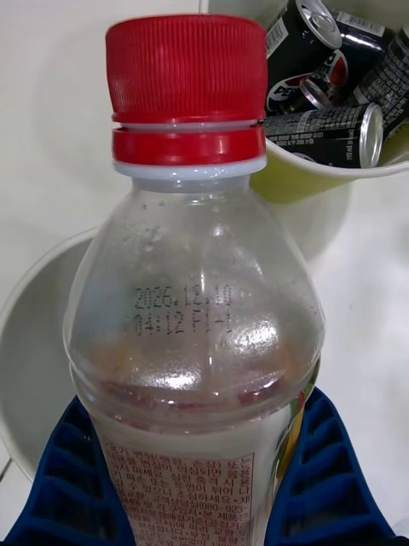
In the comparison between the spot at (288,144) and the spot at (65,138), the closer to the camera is the spot at (288,144).
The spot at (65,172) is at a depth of 41.1 cm.
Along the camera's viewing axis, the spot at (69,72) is 41.5 cm out.
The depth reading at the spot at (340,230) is 44.7 cm.
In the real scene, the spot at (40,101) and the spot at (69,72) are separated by 5.2 cm, point to point.
